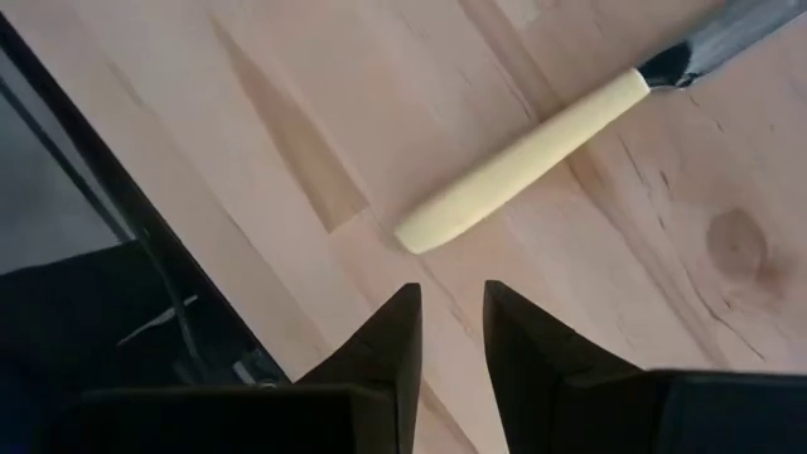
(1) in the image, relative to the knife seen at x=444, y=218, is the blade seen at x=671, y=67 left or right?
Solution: right
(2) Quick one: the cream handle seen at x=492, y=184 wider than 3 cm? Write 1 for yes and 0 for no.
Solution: 0
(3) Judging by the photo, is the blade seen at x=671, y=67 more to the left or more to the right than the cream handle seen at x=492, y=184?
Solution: right
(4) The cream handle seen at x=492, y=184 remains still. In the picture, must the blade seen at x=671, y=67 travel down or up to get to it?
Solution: down
